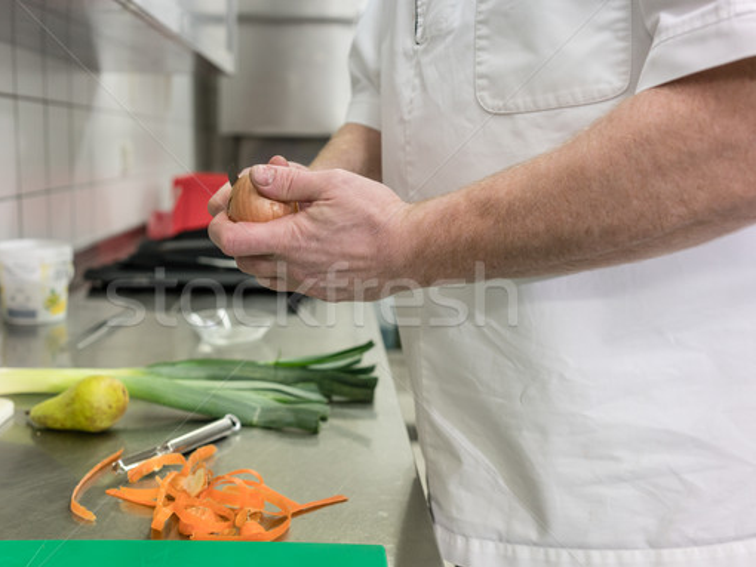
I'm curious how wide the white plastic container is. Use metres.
0.10 m
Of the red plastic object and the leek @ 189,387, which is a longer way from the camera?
the red plastic object
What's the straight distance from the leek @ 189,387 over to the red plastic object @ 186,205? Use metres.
0.97 m
